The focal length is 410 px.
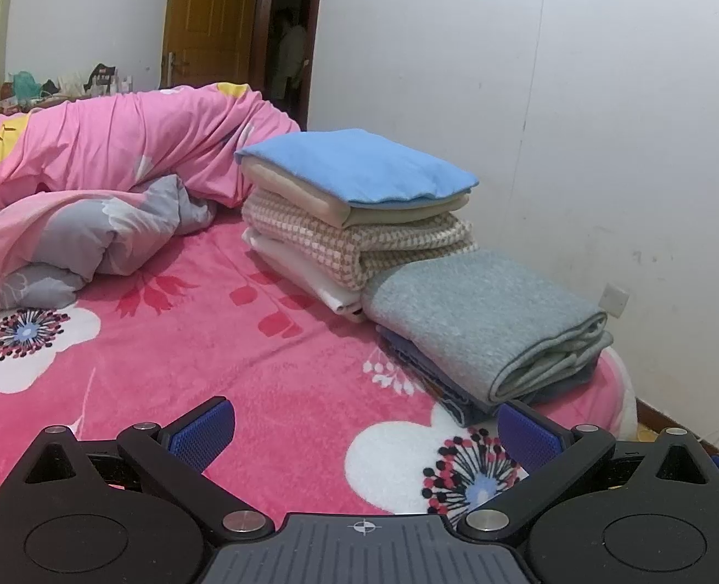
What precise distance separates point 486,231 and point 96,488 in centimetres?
150.1

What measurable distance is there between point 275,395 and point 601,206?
1.133m

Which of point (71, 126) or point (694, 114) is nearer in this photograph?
point (71, 126)

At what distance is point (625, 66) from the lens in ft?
2.907

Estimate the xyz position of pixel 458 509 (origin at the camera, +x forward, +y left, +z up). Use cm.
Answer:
(30.8, -8.4, -18.4)

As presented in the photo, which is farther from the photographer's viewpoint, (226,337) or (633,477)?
(226,337)

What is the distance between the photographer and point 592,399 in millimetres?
451

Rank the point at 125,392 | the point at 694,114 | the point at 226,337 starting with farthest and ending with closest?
the point at 694,114, the point at 226,337, the point at 125,392

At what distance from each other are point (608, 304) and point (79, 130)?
4.748 ft

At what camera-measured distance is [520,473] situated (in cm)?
35.9

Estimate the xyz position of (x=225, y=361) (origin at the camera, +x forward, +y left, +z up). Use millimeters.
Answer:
(442, 151, -78)

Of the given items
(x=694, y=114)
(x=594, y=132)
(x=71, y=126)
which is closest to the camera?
(x=71, y=126)

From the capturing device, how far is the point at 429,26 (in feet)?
4.491

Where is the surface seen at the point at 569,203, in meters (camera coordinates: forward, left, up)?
(1.165, -0.666, 0.285)

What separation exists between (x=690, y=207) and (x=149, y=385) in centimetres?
129.3

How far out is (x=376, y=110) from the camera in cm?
171.4

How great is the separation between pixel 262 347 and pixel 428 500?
261mm

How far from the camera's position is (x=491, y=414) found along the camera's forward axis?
39.2 cm

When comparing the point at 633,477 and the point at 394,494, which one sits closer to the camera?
the point at 633,477

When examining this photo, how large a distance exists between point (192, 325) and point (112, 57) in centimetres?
241.8

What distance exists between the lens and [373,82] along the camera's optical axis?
5.523 feet

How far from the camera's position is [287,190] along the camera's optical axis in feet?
1.616

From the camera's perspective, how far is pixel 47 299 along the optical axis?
48.0 cm
